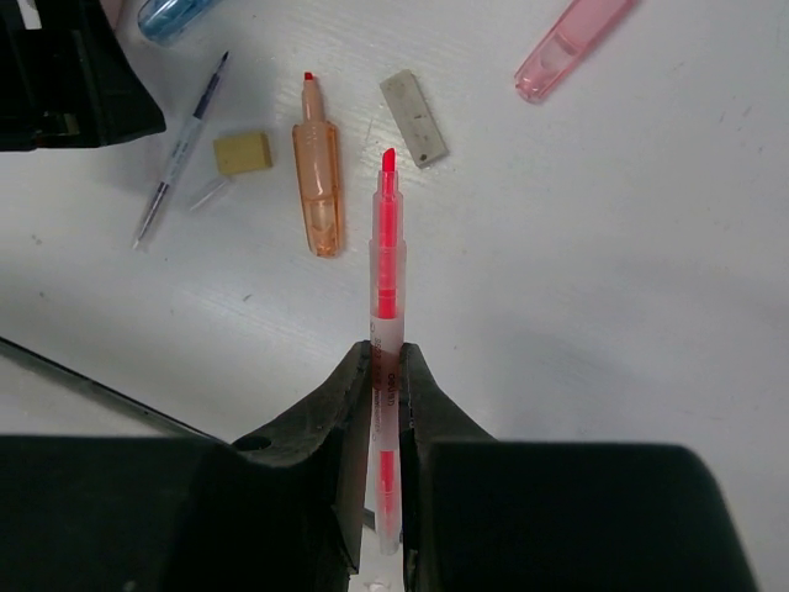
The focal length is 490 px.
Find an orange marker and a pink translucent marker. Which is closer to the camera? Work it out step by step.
Orange marker: at (316, 151), depth: about 29.8 cm
Pink translucent marker: at (587, 21), depth: about 26.8 cm
Comparison: 26.8 < 29.8
Answer: pink translucent marker
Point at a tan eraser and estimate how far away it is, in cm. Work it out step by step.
Position in the image: (244, 153)
Opposite edges: (216, 159), (269, 148)
Size in the image = sqrt((269 - 216)^2 + (159 - 148)^2) = 54 px
Real size: about 3.5 cm
Depth = focal length * real size / size in the image = 490 * 3.5 / 54 = 31.8 cm
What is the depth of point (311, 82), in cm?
29.9
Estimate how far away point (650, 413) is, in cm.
30.8
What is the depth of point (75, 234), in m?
0.341
